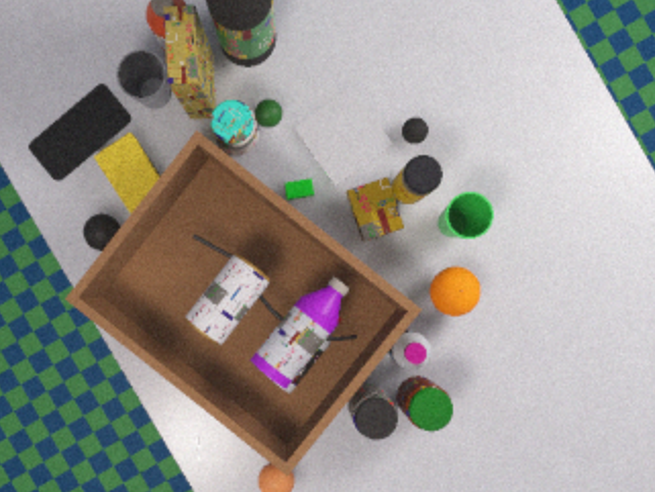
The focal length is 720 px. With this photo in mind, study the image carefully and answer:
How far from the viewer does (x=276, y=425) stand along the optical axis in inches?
43.28

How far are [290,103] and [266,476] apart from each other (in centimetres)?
57.3

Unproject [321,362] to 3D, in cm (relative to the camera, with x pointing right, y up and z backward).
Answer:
(-0.9, -18.2, -110.8)

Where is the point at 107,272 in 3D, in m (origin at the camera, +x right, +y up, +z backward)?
(-0.323, -0.039, -1.032)

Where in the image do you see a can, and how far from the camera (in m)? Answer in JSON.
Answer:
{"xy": [227, 299], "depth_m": 0.993}

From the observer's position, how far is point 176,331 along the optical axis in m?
1.102

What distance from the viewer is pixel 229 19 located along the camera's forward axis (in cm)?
93.8

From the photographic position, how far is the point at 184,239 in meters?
1.110

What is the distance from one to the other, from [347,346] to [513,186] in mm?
353

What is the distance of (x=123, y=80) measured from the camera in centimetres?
104.3

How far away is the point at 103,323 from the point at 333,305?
32.5cm

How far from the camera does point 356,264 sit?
3.286 feet

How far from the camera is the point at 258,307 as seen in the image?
110.9 cm

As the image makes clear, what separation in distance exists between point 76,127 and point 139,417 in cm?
103.2

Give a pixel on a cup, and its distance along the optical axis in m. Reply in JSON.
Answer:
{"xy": [143, 78], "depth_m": 1.109}

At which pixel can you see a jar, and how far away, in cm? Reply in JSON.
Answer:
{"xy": [425, 403], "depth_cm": 98.8}

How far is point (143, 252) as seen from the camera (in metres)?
1.107
